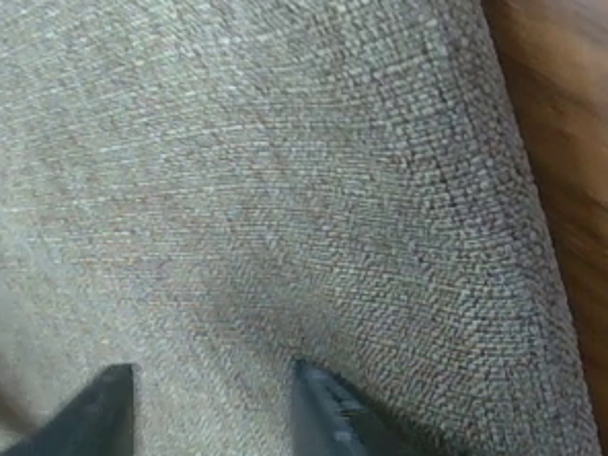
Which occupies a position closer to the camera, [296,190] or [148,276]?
[296,190]

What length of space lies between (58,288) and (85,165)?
4.4 centimetres

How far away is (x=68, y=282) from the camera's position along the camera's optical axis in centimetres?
19.1

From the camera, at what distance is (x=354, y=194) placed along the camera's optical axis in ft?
0.396

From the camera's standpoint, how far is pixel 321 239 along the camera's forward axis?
12.9 centimetres

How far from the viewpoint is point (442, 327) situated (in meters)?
0.119

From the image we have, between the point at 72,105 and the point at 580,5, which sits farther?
the point at 72,105

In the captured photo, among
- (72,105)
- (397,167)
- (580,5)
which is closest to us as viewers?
(580,5)

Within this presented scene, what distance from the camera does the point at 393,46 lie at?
105mm

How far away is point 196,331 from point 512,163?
8.4 cm

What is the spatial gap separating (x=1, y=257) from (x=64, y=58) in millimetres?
77

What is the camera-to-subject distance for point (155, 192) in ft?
0.501

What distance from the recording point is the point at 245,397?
0.538 ft

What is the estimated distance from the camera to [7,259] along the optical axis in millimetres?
207

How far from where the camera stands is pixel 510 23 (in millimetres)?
99

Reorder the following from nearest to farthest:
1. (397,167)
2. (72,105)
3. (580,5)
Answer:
(580,5)
(397,167)
(72,105)

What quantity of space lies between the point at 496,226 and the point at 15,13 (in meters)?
0.105

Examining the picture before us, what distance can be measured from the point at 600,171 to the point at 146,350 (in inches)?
4.47

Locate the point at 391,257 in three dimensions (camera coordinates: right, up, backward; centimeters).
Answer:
(1.2, -0.5, -12.1)

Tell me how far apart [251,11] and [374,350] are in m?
0.056

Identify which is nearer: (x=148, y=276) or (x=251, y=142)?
(x=251, y=142)

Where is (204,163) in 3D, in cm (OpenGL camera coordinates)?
(-1.7, 1.1, -14.0)

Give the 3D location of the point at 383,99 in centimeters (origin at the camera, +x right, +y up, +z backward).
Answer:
(1.0, 1.7, -11.0)
